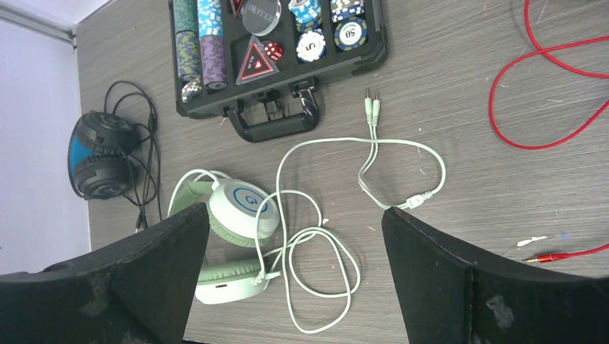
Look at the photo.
Judging by the picture, is the white ear cup seen at (238, 197) right of the gripper or left of it?

Left

Is the ear cushion seen at (231, 271) within a 17 centimetres straight-line reach from the fingertips of the gripper?

No

Judging by the camera view, is the case seen at (294, 82) farther away than 14 centimetres from the gripper's fingertips, straight-line?

Yes

Vertically in the frame, which direction is the white ear cup seen at (238, 197) from the ear cushion seen at (231, 271): down or up?

Up

